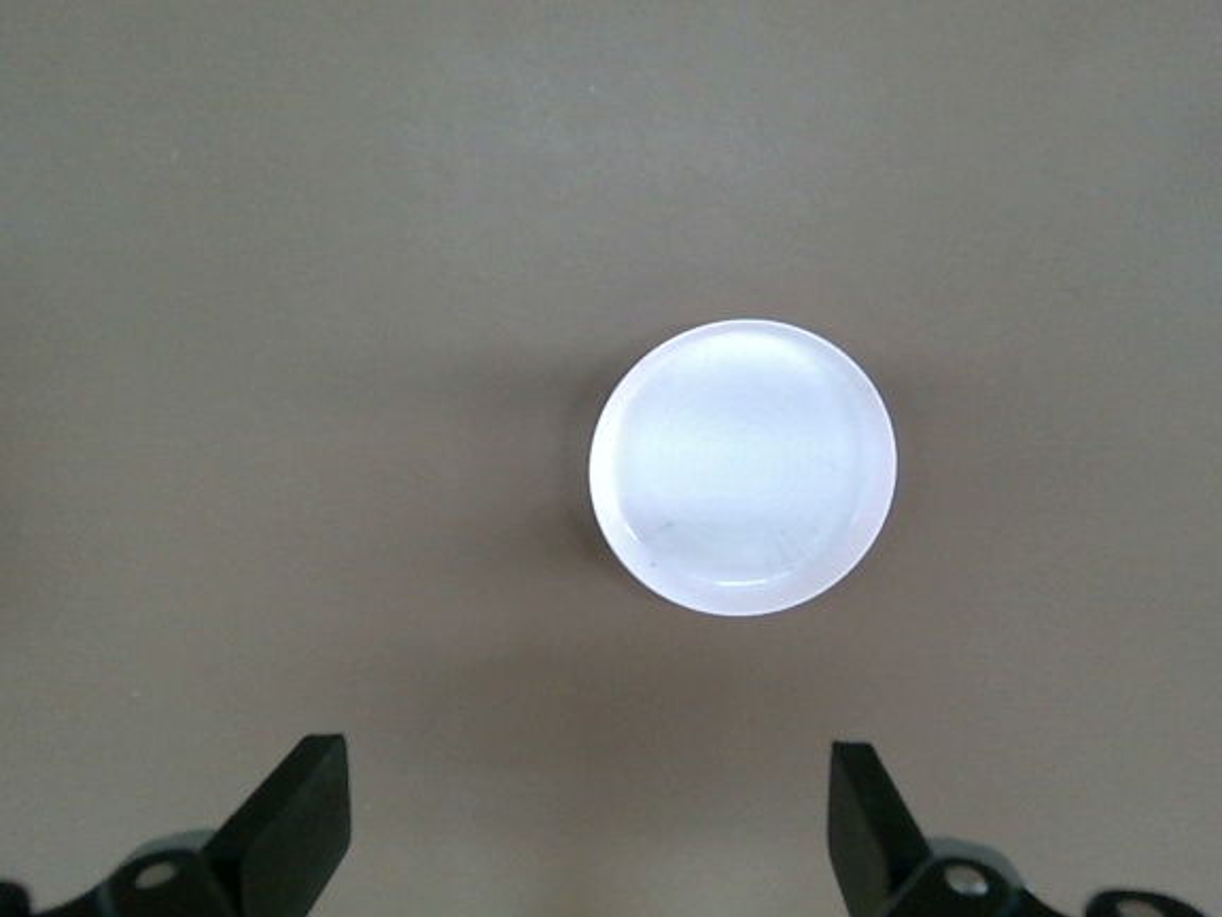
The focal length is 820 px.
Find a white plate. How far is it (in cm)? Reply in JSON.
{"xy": [741, 459], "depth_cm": 51.0}
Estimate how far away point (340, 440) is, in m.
0.509
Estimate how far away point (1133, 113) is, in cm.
46.4
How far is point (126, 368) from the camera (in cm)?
49.7
